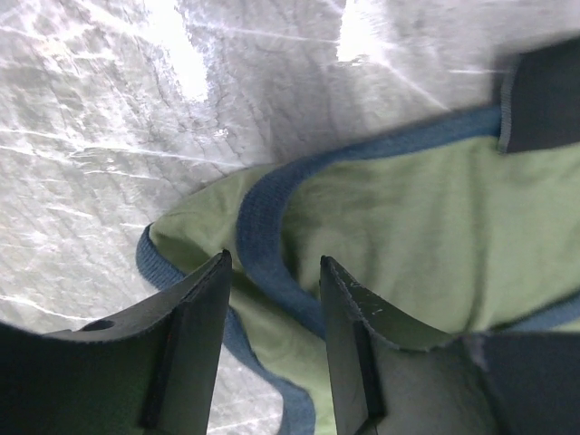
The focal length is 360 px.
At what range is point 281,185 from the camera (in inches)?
5.62

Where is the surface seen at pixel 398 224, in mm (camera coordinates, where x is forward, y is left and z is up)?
(162, -50, -2)

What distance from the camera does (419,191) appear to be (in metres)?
0.154

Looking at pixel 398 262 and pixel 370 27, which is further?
pixel 398 262

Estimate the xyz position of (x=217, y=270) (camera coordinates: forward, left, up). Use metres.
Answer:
(0.122, 0.025, -0.017)

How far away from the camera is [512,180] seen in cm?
15.0

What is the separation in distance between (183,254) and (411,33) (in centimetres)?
12.4

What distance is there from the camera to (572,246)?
16.5 cm

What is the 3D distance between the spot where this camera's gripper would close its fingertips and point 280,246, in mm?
17

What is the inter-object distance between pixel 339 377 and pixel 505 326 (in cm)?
14.2

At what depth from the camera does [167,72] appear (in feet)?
0.437

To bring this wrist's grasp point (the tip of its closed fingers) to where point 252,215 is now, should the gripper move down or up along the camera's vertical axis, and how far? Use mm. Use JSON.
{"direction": "up", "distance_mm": 20}

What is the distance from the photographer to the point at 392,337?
0.068 m

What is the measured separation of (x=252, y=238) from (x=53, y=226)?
100mm

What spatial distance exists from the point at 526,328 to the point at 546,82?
12.6 cm

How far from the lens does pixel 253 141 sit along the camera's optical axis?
14.5 centimetres

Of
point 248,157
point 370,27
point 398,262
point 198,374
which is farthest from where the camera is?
point 398,262

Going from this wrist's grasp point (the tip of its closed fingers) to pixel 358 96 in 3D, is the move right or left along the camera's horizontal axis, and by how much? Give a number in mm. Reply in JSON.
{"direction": "right", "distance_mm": 33}

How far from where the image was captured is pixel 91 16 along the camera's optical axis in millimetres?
125

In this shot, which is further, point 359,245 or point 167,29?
point 359,245

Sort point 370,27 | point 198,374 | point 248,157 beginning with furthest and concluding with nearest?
point 248,157, point 370,27, point 198,374

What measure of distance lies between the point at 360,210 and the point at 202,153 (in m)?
0.073

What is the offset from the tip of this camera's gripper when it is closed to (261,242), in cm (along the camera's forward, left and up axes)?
(-0.1, 0.5, 0.8)

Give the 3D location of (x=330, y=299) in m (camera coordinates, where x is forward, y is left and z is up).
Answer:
(0.113, -0.013, -0.025)

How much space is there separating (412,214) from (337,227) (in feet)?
0.112

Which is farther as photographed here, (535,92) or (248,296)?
(248,296)

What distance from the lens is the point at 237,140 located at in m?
0.145
